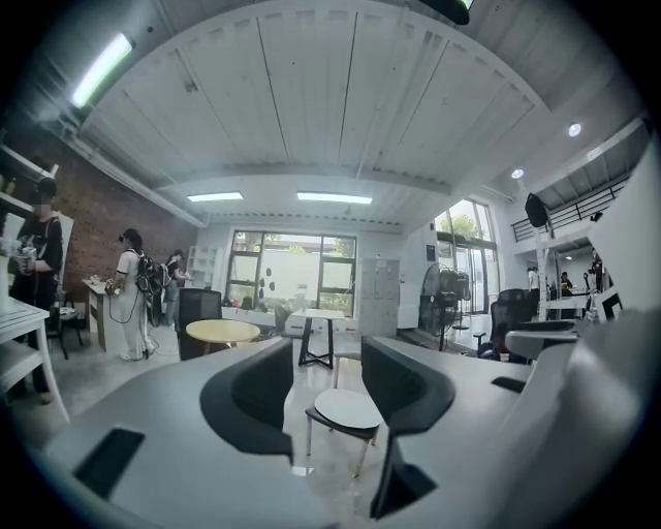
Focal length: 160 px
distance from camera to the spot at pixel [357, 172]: 83.4 inches
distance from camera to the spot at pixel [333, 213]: 158.5 inches
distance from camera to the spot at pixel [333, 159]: 85.9 inches
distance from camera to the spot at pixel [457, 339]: 91.0 inches
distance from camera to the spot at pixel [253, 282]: 172.4 inches
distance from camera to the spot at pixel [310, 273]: 178.2 inches
